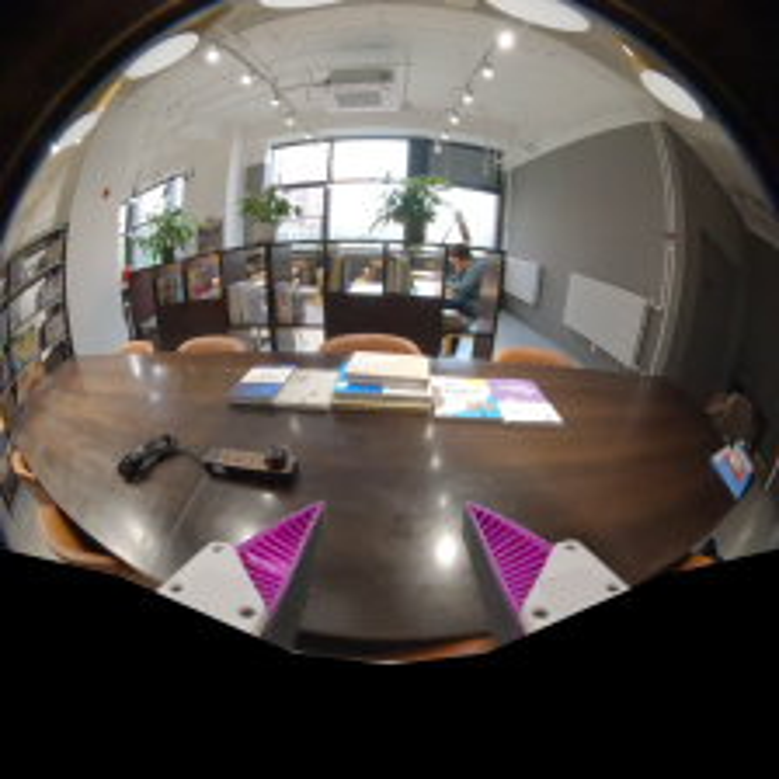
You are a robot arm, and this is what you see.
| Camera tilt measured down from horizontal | 28 deg |
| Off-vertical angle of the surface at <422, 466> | 90 deg |
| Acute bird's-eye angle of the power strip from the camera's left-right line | 0 deg |
